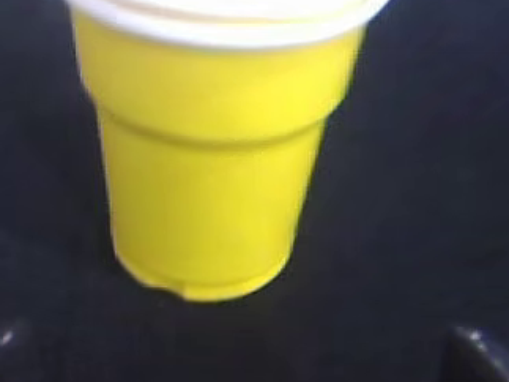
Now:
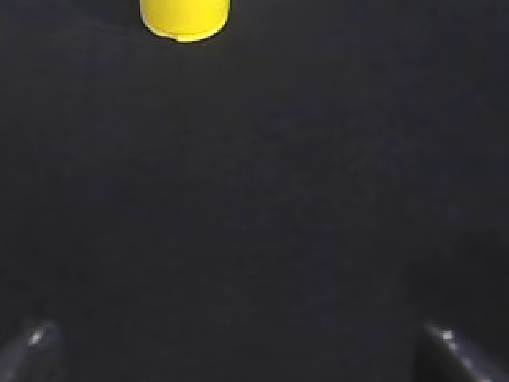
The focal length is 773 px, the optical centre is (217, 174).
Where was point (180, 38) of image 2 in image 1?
[189, 292]
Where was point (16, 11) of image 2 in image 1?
out of view
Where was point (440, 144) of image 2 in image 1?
out of view
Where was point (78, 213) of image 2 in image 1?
out of view
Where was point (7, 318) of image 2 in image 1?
out of view
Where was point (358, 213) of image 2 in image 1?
out of view
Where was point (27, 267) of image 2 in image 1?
out of view
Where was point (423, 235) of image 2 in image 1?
out of view
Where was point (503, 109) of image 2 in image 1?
out of view
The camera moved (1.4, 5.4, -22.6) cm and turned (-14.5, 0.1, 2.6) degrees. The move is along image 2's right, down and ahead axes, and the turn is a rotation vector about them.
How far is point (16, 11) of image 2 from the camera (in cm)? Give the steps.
Match in image 1: out of view, so can't triangulate
Depth ≈ 41.9 cm
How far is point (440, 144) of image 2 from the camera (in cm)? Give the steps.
Match in image 1: out of view, so can't triangulate
Depth ≈ 36.4 cm
